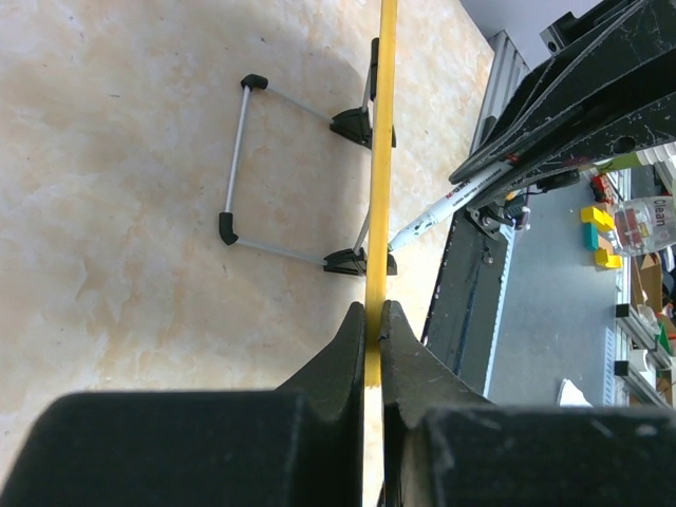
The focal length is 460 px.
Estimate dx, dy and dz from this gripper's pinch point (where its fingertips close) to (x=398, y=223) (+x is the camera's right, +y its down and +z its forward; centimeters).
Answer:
(5.6, -5.3, 35.9)

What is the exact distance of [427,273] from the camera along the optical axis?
0.53m

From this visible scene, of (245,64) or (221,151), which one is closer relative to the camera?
(221,151)

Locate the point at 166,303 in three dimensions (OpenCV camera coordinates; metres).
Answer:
(-0.119, 0.035, 0.330)

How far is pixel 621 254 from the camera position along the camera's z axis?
905 mm

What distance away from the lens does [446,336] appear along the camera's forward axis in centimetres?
52.1

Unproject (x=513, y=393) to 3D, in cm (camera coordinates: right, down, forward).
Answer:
(23.3, 18.5, 58.5)

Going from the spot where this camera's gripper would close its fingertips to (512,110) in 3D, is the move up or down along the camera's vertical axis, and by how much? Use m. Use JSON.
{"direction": "up", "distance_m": 0.096}

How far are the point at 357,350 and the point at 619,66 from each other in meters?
0.16

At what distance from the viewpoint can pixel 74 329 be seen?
293 millimetres

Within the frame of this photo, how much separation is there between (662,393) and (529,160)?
1.03 m

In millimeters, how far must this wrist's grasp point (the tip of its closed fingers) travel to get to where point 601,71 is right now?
138

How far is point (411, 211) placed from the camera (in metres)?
0.53

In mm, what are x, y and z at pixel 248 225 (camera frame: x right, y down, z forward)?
(-73, -23, 384)

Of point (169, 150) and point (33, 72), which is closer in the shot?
point (33, 72)

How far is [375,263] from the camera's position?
149 mm

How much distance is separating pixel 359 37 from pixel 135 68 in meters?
0.27

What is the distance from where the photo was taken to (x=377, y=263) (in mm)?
149

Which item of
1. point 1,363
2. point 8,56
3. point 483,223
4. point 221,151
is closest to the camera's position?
point 1,363

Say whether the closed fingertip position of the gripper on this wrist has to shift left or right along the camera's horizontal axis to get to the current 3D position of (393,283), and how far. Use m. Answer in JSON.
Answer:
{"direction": "right", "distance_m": 0.047}

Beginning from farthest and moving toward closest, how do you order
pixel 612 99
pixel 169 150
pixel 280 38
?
pixel 280 38 → pixel 169 150 → pixel 612 99

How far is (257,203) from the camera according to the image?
0.39 metres

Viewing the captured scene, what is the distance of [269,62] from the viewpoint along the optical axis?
43.1cm

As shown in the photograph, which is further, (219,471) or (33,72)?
(33,72)

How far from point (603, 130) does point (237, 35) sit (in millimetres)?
333

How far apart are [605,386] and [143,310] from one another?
2.585 ft

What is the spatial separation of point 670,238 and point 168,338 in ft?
3.11
